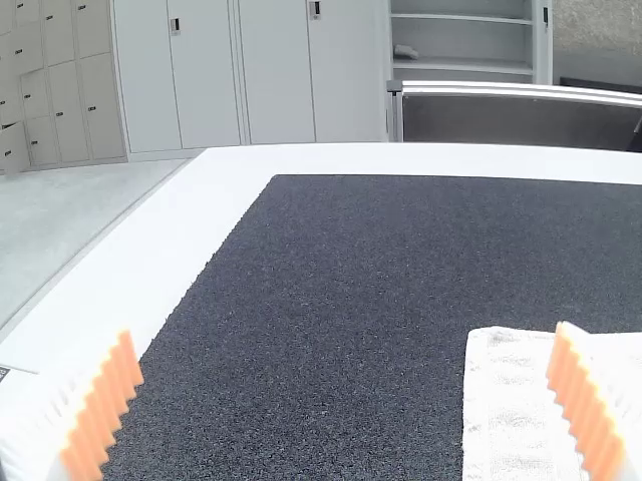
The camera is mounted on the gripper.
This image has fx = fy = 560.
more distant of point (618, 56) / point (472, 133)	Point (618, 56).
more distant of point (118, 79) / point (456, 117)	Point (118, 79).
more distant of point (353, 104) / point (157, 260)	Point (353, 104).
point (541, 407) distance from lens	1.3 ft.
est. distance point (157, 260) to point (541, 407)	1.6 ft.
